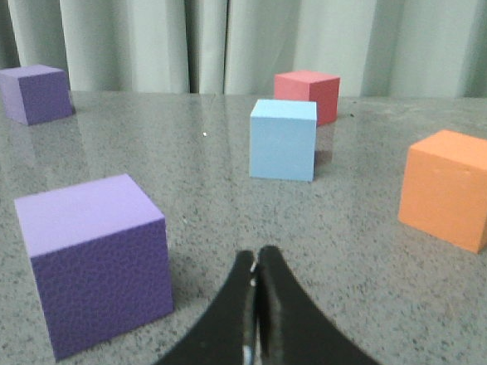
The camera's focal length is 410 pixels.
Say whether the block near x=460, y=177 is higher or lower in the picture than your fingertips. In the picture, the block near x=460, y=177 appears higher than the fingertips.
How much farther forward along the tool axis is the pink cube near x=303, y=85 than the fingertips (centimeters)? Looks like 41.5 centimeters.
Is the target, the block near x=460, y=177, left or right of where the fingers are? Right for the block near x=460, y=177.
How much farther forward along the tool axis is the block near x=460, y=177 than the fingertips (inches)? Still 6.3 inches.
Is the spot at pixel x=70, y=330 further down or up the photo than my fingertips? In the photo, the spot at pixel x=70, y=330 appears further down.
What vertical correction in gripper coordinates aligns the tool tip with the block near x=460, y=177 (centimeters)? It's 3.2 centimeters down in the gripper's frame.
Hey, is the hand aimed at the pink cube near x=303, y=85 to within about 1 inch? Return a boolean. false
